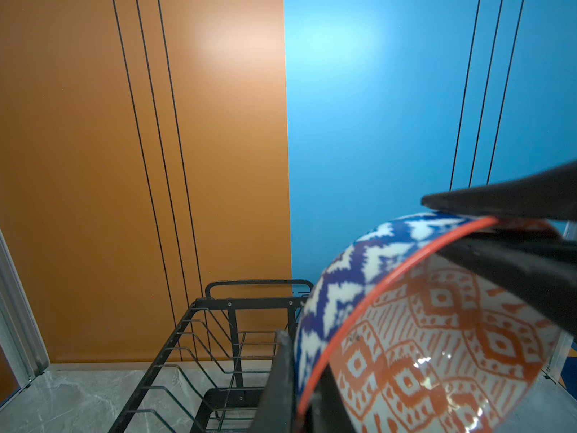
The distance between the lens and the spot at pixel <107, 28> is 41.7 cm.
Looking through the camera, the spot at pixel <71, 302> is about 58.1 cm away.
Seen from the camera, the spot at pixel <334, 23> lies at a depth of 39.7 cm.
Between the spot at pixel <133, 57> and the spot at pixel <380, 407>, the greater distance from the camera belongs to the spot at pixel <133, 57>.
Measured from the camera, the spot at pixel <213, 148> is 46.7 cm away.
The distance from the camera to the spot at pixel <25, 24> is 42.1 cm.
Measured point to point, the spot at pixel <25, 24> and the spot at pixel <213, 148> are 34.7 cm apart.
